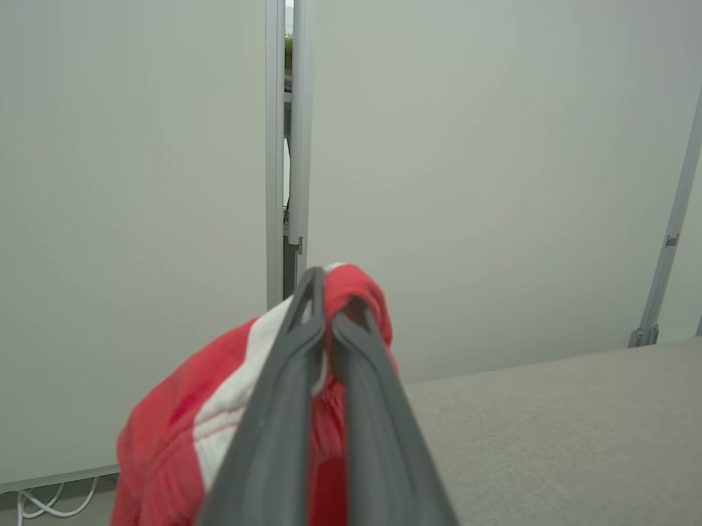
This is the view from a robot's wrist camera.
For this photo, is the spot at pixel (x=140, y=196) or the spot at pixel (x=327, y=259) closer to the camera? spot at pixel (x=140, y=196)
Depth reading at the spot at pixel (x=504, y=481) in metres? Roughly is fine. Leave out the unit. 0.32
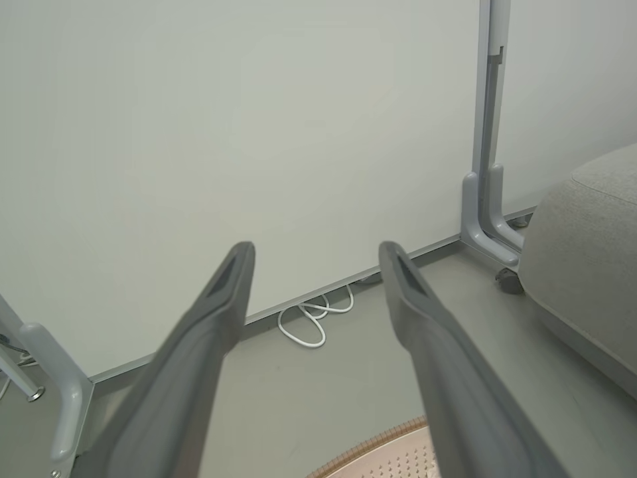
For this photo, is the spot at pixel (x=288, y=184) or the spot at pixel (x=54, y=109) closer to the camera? spot at pixel (x=54, y=109)
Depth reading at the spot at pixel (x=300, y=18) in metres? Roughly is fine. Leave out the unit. 0.50
